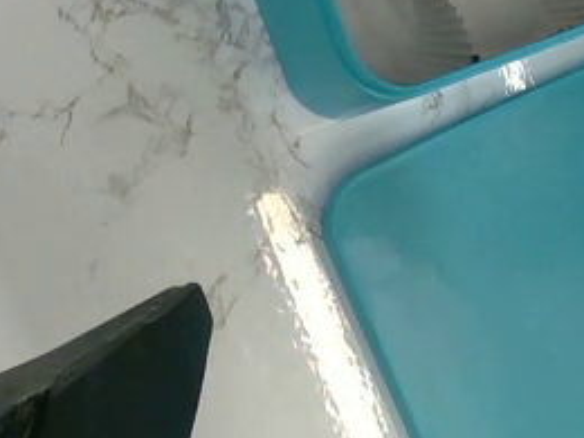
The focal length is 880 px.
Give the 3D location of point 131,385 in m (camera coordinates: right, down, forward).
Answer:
(-0.020, 0.022, 0.122)

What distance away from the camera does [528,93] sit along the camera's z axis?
1.181ft

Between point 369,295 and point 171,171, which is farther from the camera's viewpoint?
point 369,295

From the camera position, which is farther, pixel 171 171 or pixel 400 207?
pixel 400 207

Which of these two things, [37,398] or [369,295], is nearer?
[37,398]

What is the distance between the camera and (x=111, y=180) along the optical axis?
12.30 inches

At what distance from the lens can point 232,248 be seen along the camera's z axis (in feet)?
1.065

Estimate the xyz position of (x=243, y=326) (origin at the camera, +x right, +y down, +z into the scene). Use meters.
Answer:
(-0.016, 0.038, 0.325)

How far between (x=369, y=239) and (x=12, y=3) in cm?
14.7

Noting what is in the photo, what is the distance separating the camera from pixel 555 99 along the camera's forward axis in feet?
1.206

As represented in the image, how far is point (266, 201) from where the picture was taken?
328 millimetres

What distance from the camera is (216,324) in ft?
1.058

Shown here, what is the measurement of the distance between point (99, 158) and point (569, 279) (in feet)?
0.646

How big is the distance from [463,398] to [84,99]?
18.2 centimetres

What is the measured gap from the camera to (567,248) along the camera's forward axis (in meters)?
0.369

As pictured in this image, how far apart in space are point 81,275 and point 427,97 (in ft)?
0.475

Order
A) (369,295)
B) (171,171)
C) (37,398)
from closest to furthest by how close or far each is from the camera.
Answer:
(37,398), (171,171), (369,295)

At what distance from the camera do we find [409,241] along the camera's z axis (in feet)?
1.135

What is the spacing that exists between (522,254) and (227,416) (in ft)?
0.445

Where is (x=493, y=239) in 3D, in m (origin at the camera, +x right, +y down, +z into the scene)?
(0.083, 0.009, 0.358)

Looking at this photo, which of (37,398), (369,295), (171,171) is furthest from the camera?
(369,295)

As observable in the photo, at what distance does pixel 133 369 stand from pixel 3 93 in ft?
0.665

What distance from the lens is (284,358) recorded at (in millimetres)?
329
